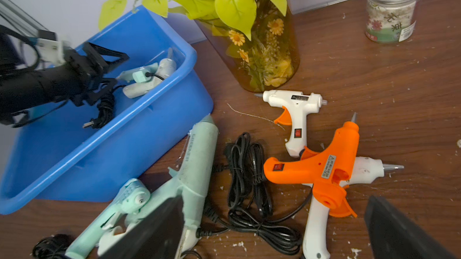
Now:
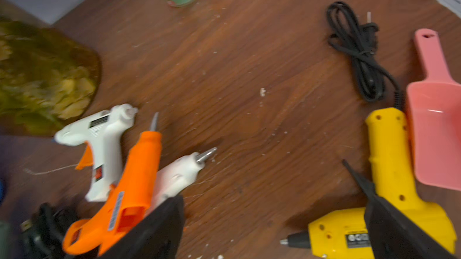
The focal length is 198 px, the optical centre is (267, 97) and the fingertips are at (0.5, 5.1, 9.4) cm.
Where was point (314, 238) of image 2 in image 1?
out of view
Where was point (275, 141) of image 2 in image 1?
out of view
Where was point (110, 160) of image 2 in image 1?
[304, 128]
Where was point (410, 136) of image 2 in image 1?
out of view
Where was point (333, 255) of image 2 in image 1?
out of view
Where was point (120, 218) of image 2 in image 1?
[333, 173]
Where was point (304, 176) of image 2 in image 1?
out of view
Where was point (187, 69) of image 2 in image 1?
[377, 91]
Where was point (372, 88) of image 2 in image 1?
out of view
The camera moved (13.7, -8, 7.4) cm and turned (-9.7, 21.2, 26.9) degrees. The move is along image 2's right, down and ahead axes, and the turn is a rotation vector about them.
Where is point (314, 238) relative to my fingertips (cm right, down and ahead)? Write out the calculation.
Match in image 1: out of view, so can't triangulate
Depth: about 16.9 cm
Right of the camera: about 4.1 cm
Down from the camera: about 11.3 cm
From the fingertips = (right, down, depth) - fingertips = (4.1, 11.3, 16.9) - (0.5, 5.1, 9.4) = (3.6, 6.2, 7.5) cm
Would closing now pinch that exact spot? no
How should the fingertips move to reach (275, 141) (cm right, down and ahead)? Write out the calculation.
Match in image 1: out of view, so can't triangulate
Depth: about 22.4 cm
Right of the camera: about 1.0 cm
Down from the camera: about 4.7 cm
From the fingertips = (right, down, depth) - fingertips = (1.0, 4.7, 22.4) - (0.5, 5.1, 9.4) = (0.5, -0.4, 13.0) cm
Would closing now pinch that exact spot? no
